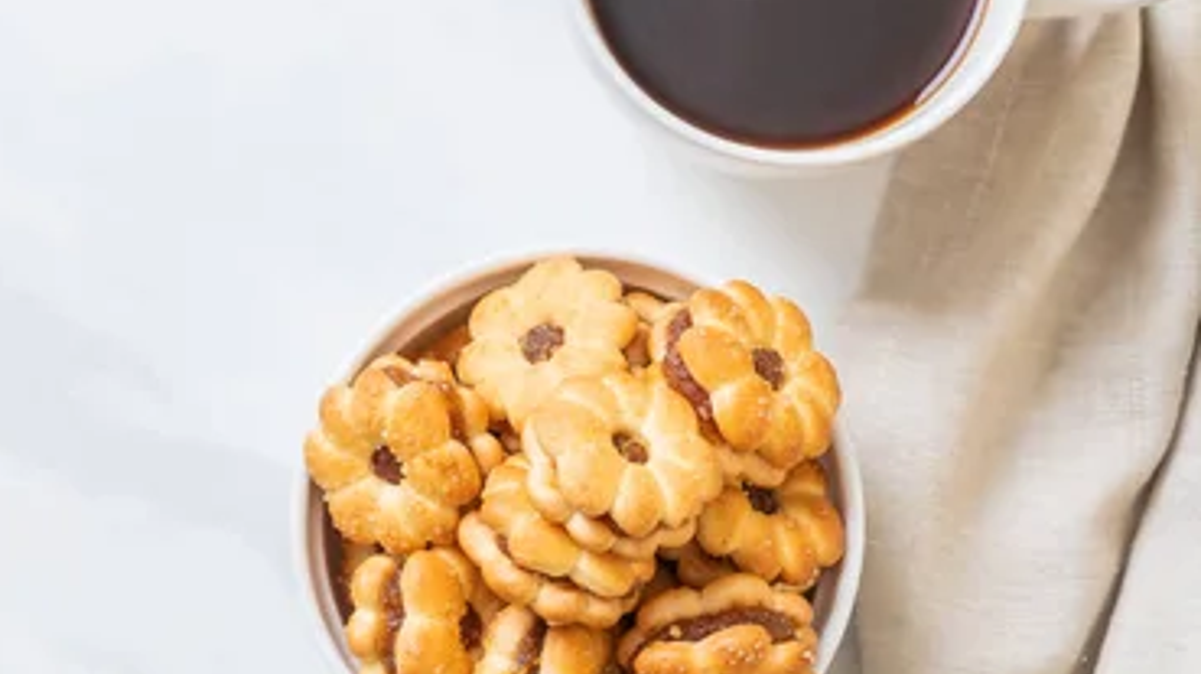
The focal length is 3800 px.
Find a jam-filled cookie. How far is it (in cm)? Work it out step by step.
Location: (541, 545)
Endpoints: (476, 509), (636, 590)
Span in the image = √((636 - 476)² + (590 - 509)²) = 179 px
Actual span ≈ 3.3 cm
Depth = focal length × actual span / span in the image = 3800 × 3.3 / 179 = 70.1 cm
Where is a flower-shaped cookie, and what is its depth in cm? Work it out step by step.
Location: (398, 454)
Endpoints: (369, 542), (431, 363)
Span in the image = √((431 - 369)² + (542 - 363)²) = 189 px
Actual span ≈ 3.6 cm
Depth = focal length × actual span / span in the image = 3800 × 3.6 / 189 = 72.4 cm
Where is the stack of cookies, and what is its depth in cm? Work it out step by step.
Location: (587, 525)
Endpoints: (346, 571), (821, 473)
Span in the image = √((821 - 346)² + (571 - 473)²) = 485 px
Actual span ≈ 9.0 cm
Depth = focal length × actual span / span in the image = 3800 × 9.0 / 485 = 70.5 cm
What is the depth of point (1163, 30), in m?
0.78
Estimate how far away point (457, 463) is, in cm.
70.6
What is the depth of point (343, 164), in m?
0.82
